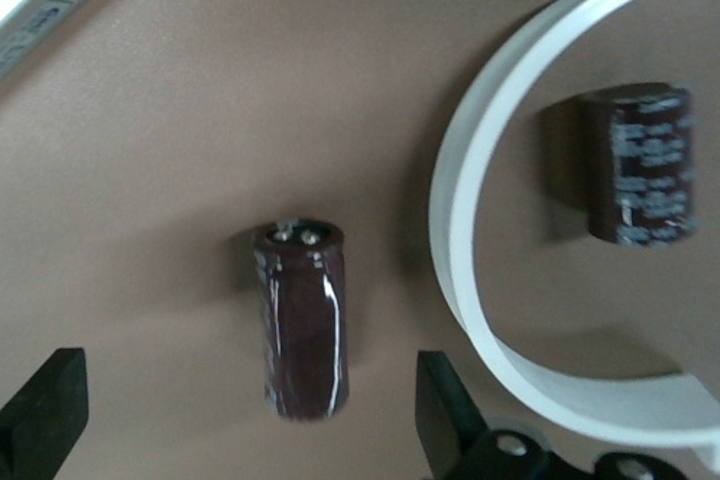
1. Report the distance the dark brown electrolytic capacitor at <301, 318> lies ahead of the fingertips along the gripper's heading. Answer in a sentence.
Ignoring sideways offset, the dark brown electrolytic capacitor at <301, 318> is ahead of the fingertips along the gripper's pointing direction by 1.3cm.
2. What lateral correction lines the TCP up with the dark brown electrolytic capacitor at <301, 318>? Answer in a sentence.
Taken left-right from the claw, the dark brown electrolytic capacitor at <301, 318> is located 1.5cm right.
